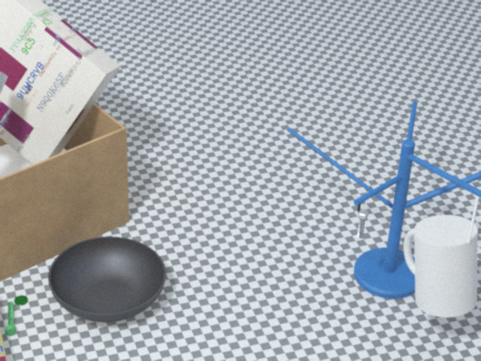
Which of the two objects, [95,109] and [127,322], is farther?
[95,109]

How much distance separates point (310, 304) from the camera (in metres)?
1.59

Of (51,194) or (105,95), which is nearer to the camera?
(51,194)

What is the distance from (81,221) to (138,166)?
208 mm

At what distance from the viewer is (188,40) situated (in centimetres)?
215.4

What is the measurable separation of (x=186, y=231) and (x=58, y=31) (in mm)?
348

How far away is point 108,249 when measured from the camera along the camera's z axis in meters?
1.63

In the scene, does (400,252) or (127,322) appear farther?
(400,252)

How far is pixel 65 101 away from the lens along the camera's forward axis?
1617mm

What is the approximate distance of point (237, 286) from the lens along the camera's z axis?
5.302 feet

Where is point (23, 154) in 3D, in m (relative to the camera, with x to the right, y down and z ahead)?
(-0.313, -0.037, 1.662)

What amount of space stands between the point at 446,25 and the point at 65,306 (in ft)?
3.49

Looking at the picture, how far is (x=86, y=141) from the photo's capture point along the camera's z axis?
5.669ft

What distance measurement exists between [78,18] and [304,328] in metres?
0.92

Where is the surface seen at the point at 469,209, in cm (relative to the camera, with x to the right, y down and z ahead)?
(35.3, 4.5, 177.6)

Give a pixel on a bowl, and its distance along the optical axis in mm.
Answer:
[107, 278], 1614 mm

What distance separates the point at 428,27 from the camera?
7.309 ft

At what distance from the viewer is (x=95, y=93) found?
1620 mm
